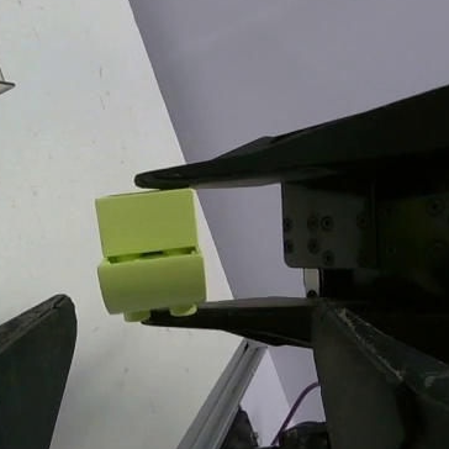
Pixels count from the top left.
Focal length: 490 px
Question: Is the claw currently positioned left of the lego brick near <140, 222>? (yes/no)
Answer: No

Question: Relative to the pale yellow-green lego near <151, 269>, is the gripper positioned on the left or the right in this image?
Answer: Right

